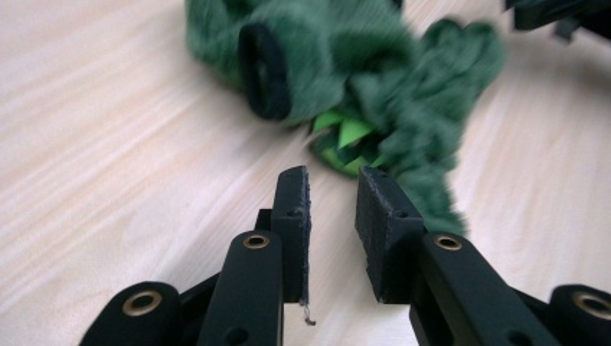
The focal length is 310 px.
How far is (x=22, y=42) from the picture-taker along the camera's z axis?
21.0 cm

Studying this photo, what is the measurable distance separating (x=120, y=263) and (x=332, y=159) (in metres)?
0.123

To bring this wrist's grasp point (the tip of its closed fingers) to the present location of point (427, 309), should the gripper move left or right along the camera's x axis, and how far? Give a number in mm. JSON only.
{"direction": "right", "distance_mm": 19}

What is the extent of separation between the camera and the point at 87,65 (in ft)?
0.685

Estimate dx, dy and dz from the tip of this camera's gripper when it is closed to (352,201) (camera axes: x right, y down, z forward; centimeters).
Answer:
(1.8, 0.9, 7.4)

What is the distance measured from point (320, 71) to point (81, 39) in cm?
17.7

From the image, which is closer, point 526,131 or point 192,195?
point 192,195

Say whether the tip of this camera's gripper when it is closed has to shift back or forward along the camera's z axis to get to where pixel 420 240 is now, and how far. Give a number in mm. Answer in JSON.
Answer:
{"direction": "back", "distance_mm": 38}

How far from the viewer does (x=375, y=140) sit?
0.626 feet

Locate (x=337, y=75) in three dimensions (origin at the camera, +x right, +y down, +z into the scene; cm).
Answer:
(1.9, -5.8, 18.6)

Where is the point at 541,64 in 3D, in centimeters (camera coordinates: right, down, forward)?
(22.1, -10.3, 29.2)

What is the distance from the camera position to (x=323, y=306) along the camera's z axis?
15.5 centimetres

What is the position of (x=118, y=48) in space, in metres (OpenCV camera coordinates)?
(-0.133, -0.089, 0.221)

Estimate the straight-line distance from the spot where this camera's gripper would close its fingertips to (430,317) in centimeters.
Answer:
5.3

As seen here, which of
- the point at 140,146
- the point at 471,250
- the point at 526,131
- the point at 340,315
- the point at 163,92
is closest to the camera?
the point at 471,250

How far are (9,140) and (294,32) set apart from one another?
0.169m

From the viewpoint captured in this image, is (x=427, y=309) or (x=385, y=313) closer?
(x=427, y=309)

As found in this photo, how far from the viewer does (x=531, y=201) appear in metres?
0.208

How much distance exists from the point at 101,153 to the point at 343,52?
152 mm

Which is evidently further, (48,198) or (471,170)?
(471,170)

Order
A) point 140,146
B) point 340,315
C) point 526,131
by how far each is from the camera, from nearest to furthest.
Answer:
point 340,315 → point 140,146 → point 526,131

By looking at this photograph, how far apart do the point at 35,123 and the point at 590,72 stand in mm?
450

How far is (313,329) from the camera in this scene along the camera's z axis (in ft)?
0.490

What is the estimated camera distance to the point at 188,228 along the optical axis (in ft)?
0.537

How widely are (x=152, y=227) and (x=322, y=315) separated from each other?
0.319ft

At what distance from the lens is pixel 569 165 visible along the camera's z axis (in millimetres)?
231

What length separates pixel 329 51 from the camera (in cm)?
17.9
